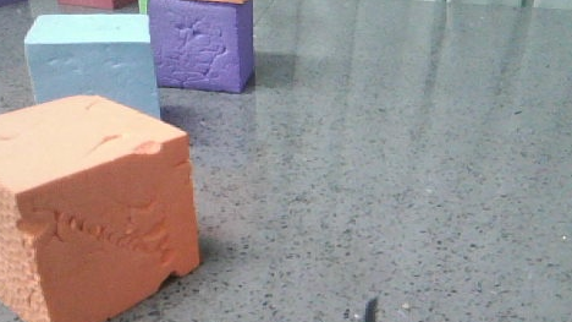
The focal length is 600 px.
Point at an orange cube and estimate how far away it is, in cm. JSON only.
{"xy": [78, 211], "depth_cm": 19.2}
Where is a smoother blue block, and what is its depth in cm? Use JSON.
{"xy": [93, 61], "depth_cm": 30.5}
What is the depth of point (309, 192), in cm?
30.7
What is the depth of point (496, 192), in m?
0.317
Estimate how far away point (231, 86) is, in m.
0.418
